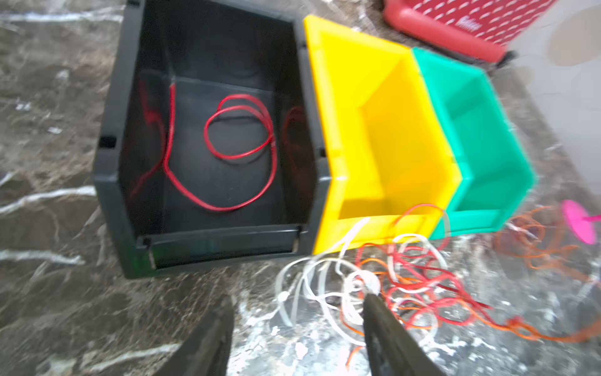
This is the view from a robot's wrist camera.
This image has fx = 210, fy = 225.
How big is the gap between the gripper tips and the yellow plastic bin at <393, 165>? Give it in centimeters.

18.5 centimeters

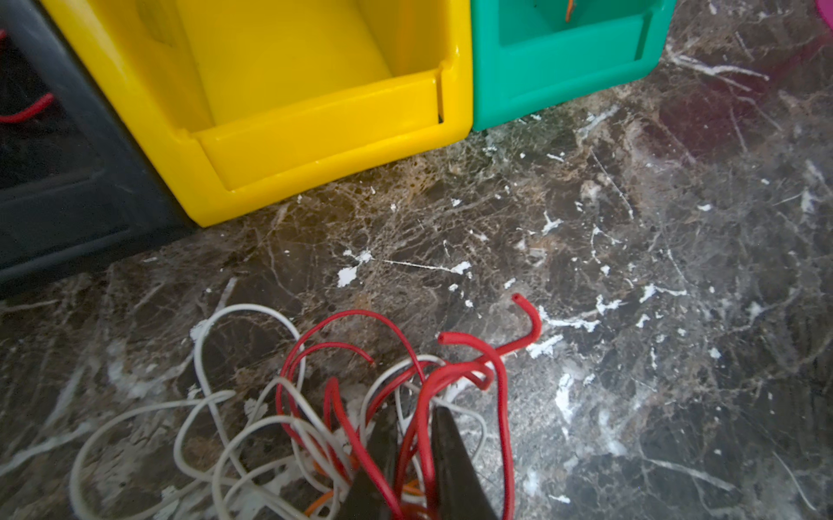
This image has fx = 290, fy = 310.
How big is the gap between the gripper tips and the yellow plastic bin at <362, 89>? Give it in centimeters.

11.5 centimeters

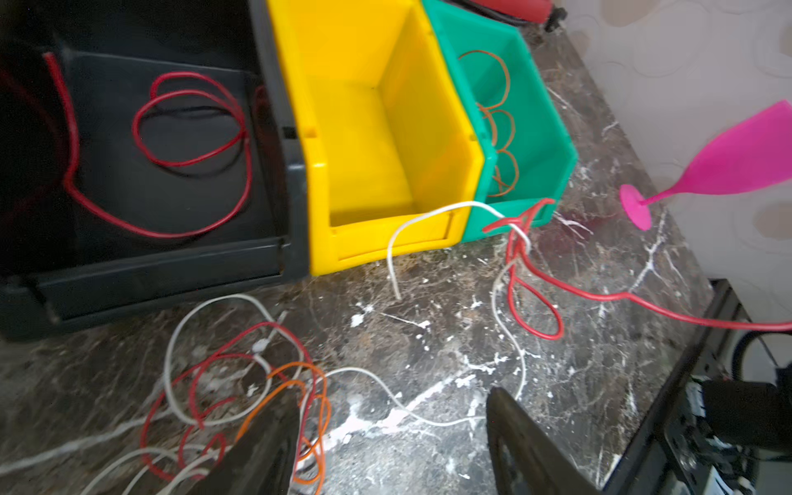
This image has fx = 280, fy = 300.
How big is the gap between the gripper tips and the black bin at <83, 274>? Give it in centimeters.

13.4 centimeters

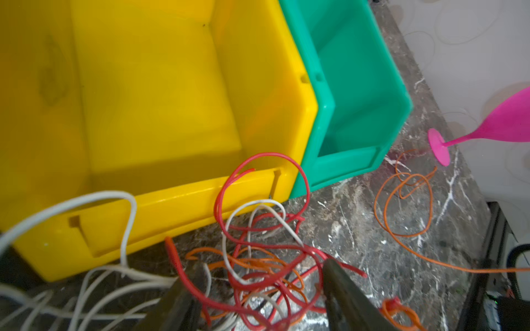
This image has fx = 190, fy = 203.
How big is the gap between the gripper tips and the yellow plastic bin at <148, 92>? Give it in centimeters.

13.5 centimeters

